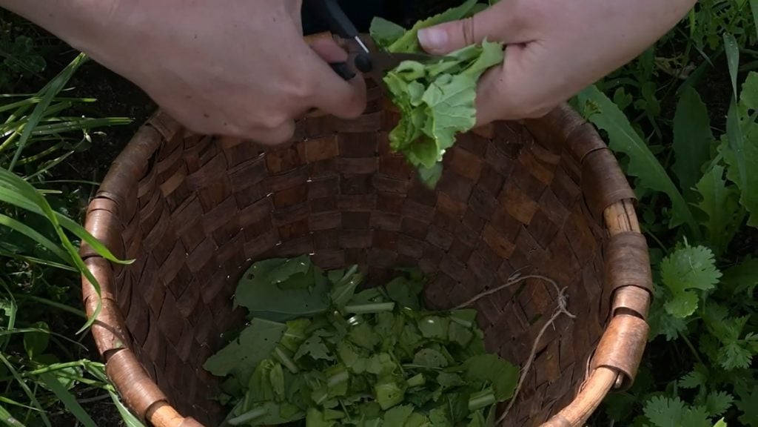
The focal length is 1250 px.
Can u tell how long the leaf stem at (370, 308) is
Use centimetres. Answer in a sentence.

Measured end to end, the leaf stem at (370, 308) is approximately 3.6 cm.

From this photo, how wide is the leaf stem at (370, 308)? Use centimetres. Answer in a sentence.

The estimated width of the leaf stem at (370, 308) is 0.7 cm.

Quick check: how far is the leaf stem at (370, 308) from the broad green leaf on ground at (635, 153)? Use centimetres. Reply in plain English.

Straight-line distance, the leaf stem at (370, 308) to the broad green leaf on ground at (635, 153): 22.1 cm.

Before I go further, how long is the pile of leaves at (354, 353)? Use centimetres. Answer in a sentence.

The estimate for the length of the pile of leaves at (354, 353) is 22.2 cm.

